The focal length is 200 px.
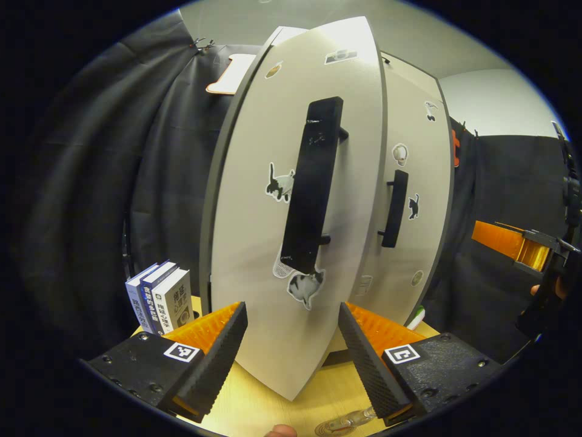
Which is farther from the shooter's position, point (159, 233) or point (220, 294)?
point (159, 233)

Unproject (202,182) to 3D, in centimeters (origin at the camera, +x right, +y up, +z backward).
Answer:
(-31.0, 14.1, -61.8)

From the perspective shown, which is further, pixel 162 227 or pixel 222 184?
pixel 162 227

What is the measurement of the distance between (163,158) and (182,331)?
695 mm

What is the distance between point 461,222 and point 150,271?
131.2 cm

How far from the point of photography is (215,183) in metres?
0.283

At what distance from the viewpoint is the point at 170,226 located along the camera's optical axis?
0.606 m

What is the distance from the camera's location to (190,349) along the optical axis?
6.0 cm

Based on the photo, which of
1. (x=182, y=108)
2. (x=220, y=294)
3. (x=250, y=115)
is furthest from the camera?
(x=182, y=108)

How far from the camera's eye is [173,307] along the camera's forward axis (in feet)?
1.191

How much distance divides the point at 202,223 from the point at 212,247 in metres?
0.049

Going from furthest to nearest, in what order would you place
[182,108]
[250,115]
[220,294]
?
1. [182,108]
2. [220,294]
3. [250,115]

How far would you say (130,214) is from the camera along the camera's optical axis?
19.86 inches

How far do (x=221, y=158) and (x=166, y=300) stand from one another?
0.351 meters

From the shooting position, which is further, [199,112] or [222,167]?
[199,112]

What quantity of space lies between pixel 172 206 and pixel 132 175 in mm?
203

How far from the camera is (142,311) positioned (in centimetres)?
30.5

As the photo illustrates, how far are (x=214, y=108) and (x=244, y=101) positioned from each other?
0.439 metres

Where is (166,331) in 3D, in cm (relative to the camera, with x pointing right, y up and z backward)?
(-32.1, -32.2, -33.7)

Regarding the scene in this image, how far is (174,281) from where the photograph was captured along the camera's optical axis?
1.280 feet

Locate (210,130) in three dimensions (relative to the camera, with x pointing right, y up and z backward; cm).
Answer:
(-29.1, 36.0, -59.2)

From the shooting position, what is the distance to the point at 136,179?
0.502 metres

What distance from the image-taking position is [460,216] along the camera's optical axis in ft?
2.387
